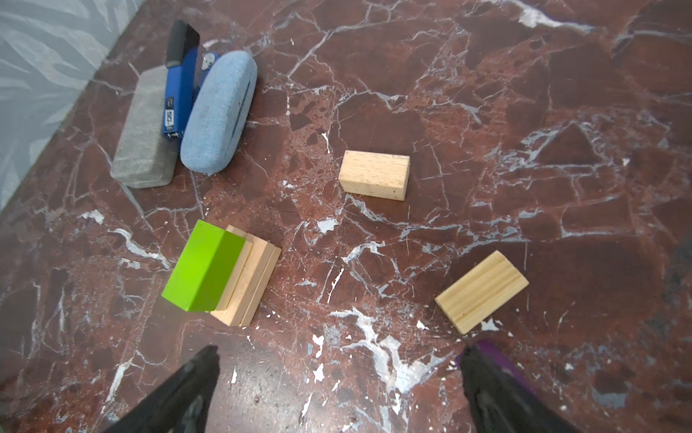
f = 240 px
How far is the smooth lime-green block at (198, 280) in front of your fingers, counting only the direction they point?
approximately 0.082 metres

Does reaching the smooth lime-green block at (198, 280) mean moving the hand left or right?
left

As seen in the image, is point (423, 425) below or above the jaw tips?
below

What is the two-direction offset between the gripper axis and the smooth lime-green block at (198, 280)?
left by 0.101 metres, then down by 0.033 metres

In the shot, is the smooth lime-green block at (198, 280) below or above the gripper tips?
above

